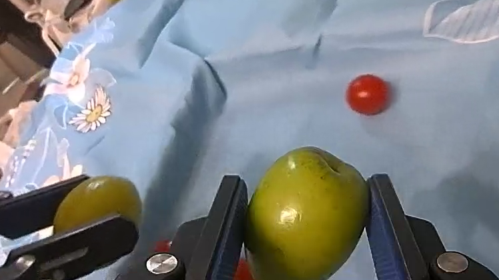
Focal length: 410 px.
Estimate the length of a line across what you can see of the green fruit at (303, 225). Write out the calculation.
True span: about 3.1 cm
Opposite edges: (252, 196), (351, 253)
Span in the image = sqrt((351 - 252)^2 + (253 - 196)^2) = 114 px
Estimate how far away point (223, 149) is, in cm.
31.3
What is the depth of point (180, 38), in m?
0.43
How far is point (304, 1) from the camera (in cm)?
35.5
